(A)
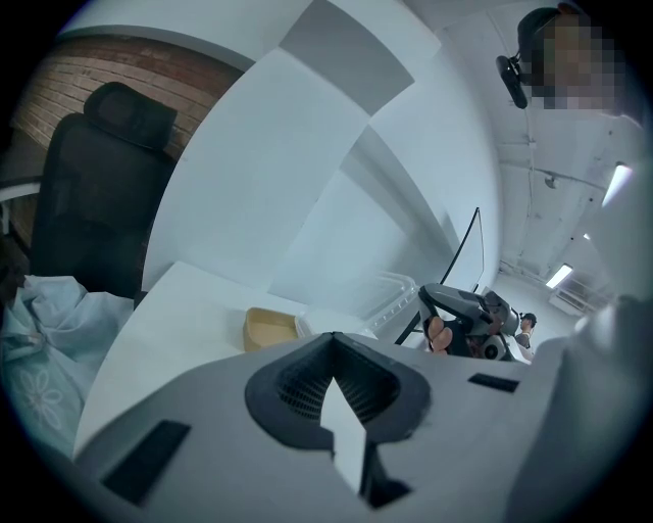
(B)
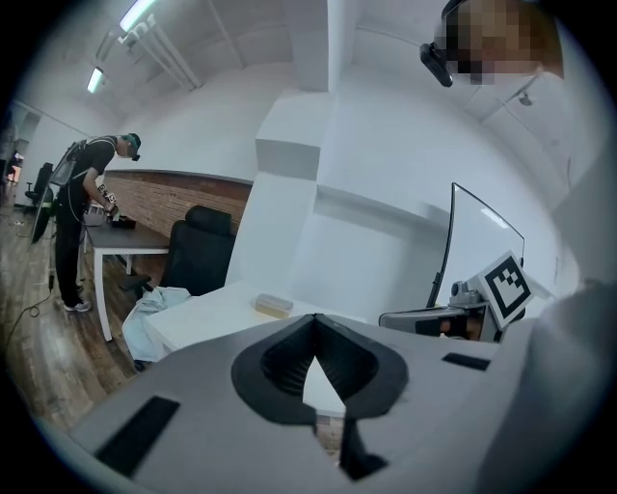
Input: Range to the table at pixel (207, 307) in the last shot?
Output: approx. 18.0 in
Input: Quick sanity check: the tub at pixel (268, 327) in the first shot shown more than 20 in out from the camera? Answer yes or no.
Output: no
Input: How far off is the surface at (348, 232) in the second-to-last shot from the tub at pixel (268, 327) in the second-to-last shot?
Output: approx. 22.5 in
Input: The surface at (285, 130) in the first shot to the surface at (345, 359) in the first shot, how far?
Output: approx. 20.3 in
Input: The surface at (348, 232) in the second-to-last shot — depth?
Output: approx. 30.1 in
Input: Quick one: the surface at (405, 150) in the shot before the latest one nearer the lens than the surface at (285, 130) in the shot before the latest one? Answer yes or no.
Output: no
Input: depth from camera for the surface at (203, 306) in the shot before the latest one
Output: approx. 11.0 in
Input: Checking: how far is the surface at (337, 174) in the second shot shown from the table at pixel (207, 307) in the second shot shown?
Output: approx. 38.1 in
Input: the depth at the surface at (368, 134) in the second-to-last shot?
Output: approx. 19.8 in
